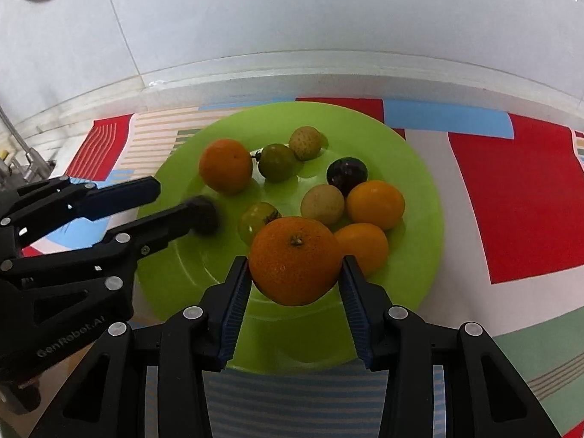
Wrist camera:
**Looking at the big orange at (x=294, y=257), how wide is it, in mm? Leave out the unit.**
39

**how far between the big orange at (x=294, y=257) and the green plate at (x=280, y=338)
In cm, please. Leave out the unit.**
5.7

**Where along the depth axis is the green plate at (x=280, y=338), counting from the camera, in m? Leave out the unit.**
0.124

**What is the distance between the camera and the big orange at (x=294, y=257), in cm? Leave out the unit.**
10.2

